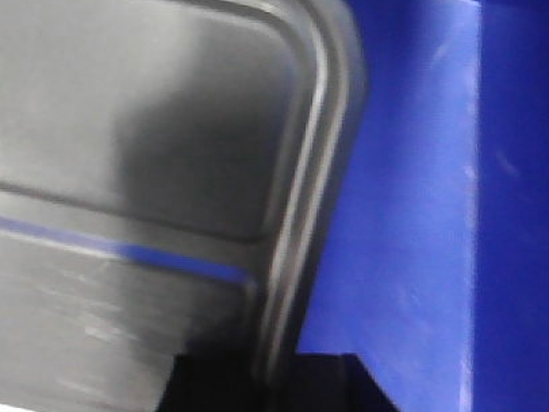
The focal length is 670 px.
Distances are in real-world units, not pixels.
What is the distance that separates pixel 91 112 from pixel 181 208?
2.0 cm

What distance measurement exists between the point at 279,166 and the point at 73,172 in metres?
0.03

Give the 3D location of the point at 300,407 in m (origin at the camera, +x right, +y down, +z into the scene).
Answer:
(0.004, 0.028, 0.093)

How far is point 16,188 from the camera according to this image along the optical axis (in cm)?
10.6

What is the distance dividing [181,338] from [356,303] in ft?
0.73

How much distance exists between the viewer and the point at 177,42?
0.10 m

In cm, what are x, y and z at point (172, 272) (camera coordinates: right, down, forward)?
(-1.6, 1.1, 10.6)

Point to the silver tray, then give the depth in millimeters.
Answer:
(30, 120), 102 millimeters

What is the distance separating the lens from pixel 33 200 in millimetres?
105

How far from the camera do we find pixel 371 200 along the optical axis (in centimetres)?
34.6

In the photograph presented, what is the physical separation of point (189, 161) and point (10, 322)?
4.4cm

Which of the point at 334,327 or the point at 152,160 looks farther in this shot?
the point at 334,327

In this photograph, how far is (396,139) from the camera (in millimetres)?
361

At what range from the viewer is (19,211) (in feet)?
0.35

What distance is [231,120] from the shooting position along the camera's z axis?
99mm

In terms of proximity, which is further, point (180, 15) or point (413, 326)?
point (413, 326)

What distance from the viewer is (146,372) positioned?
0.11 m

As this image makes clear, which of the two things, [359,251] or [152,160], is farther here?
[359,251]
